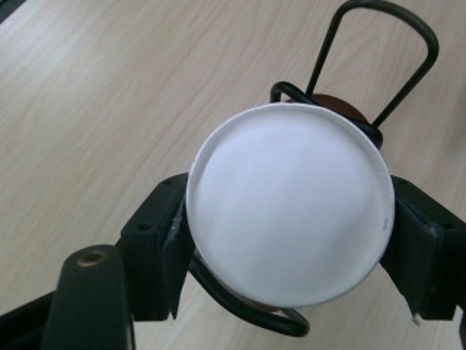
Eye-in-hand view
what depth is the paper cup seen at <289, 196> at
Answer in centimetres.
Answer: I'd say 8.1 centimetres.
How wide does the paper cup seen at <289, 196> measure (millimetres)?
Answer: About 53 millimetres across.
